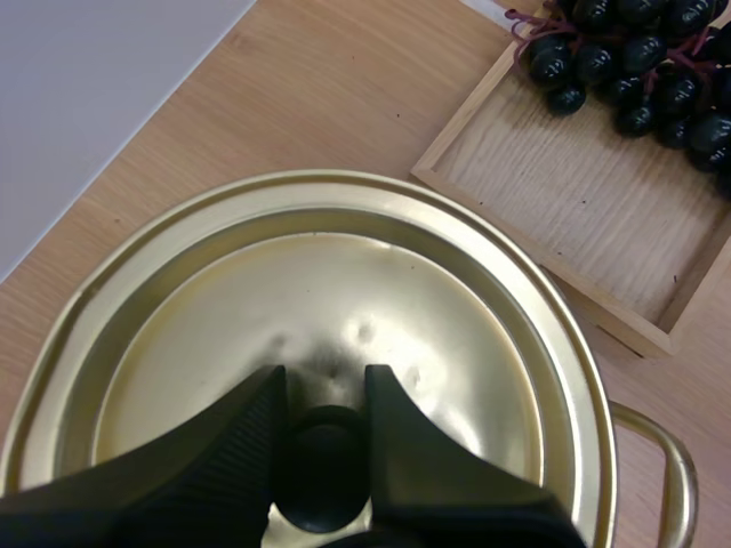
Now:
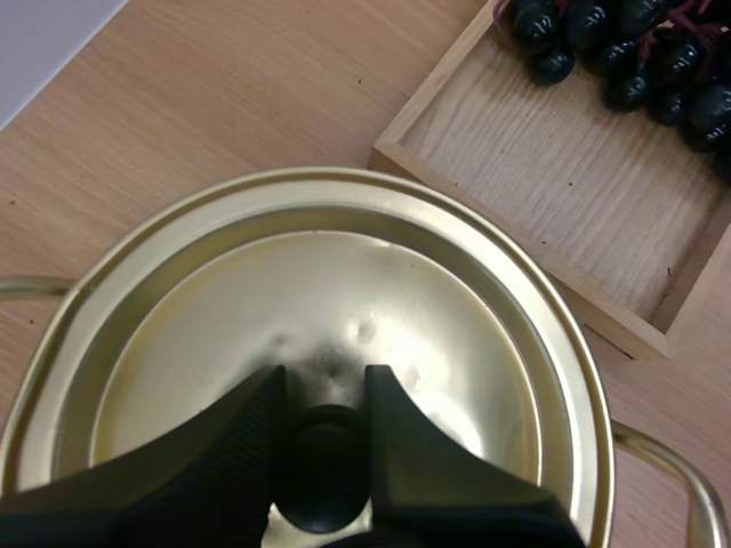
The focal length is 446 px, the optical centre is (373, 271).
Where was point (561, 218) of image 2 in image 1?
[575, 232]
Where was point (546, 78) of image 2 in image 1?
[561, 109]
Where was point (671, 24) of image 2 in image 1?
[672, 61]
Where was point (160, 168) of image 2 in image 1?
hidden
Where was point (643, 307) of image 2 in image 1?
[650, 311]
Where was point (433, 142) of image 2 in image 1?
[461, 166]
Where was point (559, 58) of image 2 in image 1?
[572, 93]
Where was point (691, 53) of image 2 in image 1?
[690, 86]
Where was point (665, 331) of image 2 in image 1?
[668, 331]
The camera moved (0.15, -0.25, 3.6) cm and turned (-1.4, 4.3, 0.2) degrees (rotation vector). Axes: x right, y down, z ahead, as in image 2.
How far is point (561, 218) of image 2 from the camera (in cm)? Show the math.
Same point in image 1: (575, 232)
Lens distortion: small
With the camera's turn undone = (575, 232) rotated by (1.4, -4.3, -0.2) degrees = (536, 222)
Parallax in x = 536 - 561 = -25 px
Pixels from centre = 536 - 373 = 163 px
Depth = (focal length * move right - pixels from centre * move ahead) / parallax = (446 * 0.15 - 163 * 3.6) / (-25) = (66.9 - 586.8) / (-25) = -519.9 / (-25) = 20.8 cm
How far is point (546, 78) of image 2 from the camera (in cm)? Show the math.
Same point in image 1: (561, 109)
Lens distortion: small
With the camera's turn undone = (561, 109) rotated by (1.4, -4.3, -0.2) degrees = (524, 101)
Parallax in y = 101 - 78 = 23 px
Pixels from centre = 101 - 271 = -170 px
Depth = (focal length * move down - pixels from centre * move ahead) / parallax = (446 * (-0.25) - (-170) * 3.6) / 23 = (-111.5 - (-612)) / 23 = 500.5 / 23 = 21.8 cm
